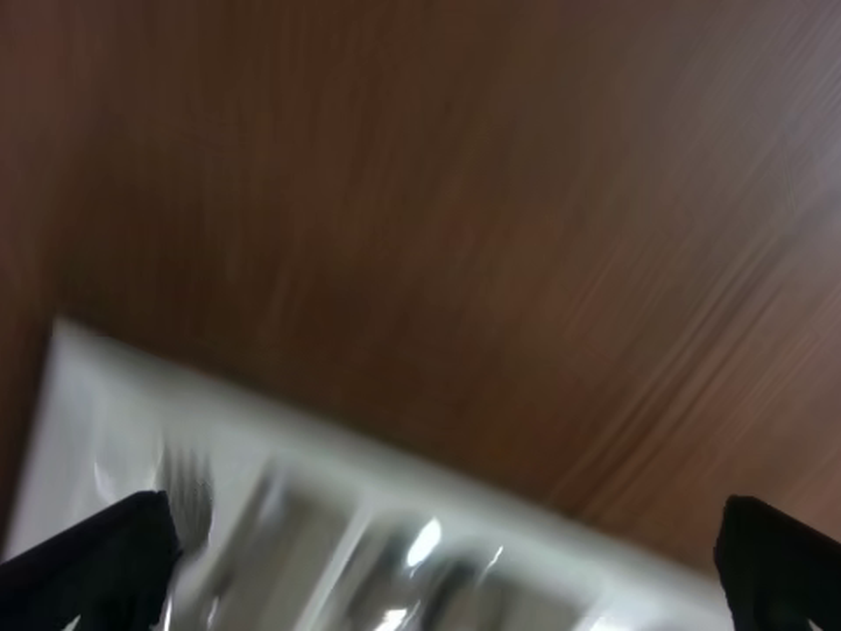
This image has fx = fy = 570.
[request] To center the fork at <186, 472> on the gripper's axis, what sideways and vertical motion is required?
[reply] left by 12.2 centimeters; down by 11.0 centimeters
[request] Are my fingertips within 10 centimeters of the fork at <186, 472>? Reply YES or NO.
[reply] NO
